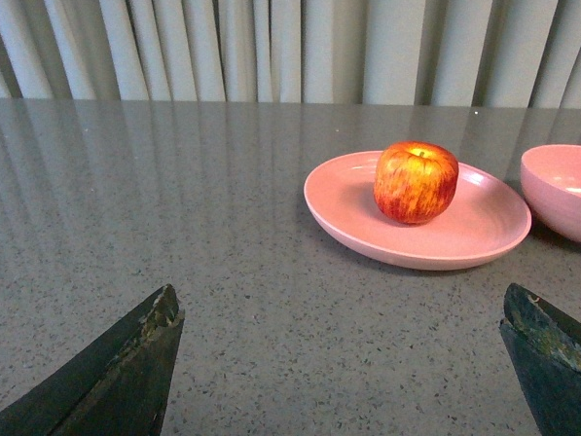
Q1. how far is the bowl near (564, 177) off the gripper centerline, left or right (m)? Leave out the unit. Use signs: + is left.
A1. -0.260

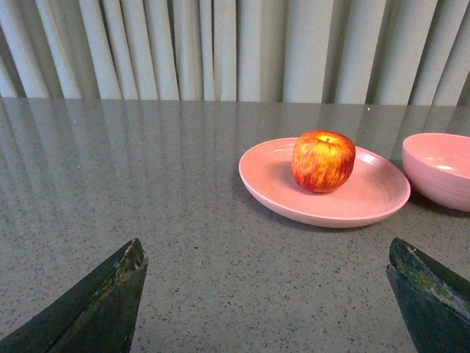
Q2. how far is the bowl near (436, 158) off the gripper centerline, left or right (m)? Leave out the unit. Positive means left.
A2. -0.262

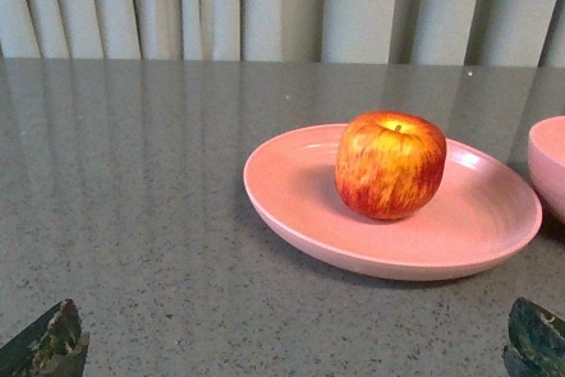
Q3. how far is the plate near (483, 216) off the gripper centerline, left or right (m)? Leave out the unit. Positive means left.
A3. -0.159

